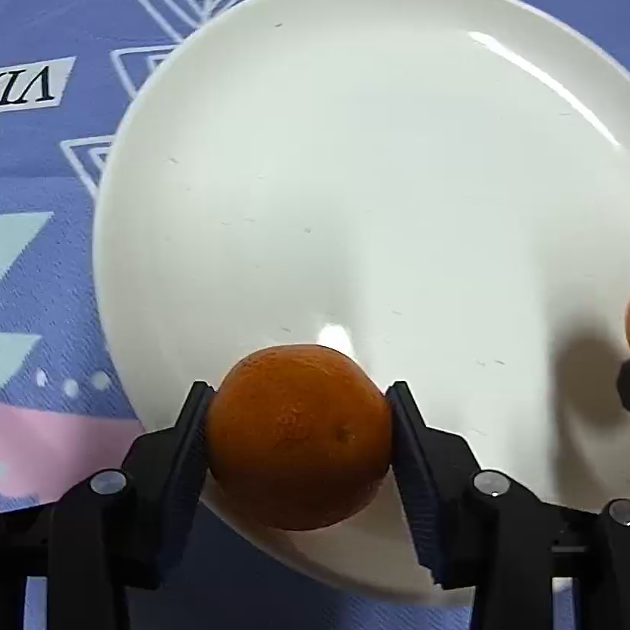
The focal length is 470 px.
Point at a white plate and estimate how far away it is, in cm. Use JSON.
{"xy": [407, 172], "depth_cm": 17.7}
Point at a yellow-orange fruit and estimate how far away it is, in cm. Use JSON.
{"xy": [297, 423], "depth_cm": 9.1}
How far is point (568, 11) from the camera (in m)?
0.23
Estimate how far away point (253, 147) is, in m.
0.17
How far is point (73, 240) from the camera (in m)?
0.17
